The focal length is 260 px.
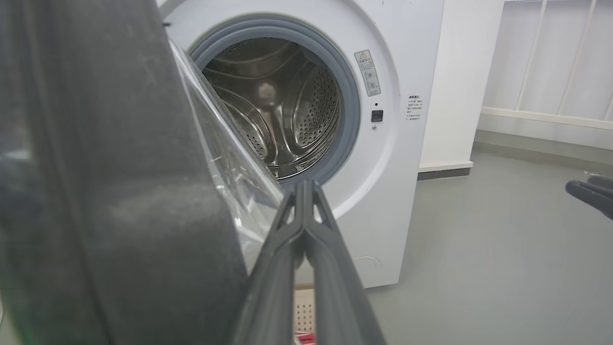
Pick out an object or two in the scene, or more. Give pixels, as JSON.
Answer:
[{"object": "door", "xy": [101, 202]}]

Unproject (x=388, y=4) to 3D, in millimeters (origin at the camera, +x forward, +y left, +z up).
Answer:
(414, -131, 268)

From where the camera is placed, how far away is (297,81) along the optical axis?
81.0 centimetres

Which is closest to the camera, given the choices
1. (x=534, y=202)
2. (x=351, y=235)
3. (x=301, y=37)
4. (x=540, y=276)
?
(x=301, y=37)

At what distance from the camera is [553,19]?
1.324m

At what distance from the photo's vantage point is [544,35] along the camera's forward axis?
54.21 inches

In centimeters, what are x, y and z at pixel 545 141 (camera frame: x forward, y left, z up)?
(152.9, -144.2, 18.5)

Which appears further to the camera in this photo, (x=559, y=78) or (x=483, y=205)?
(x=559, y=78)

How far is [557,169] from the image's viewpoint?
131.6 centimetres

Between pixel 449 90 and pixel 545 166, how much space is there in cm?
77.1

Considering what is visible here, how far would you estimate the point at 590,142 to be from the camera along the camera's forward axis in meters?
1.399

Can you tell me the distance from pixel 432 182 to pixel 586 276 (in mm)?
637

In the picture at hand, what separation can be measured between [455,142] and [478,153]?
0.456m

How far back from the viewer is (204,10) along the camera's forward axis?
404mm

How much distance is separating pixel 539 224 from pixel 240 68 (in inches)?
45.82

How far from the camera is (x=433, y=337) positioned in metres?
0.588

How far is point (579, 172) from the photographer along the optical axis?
48.79 inches

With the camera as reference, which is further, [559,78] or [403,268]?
[559,78]
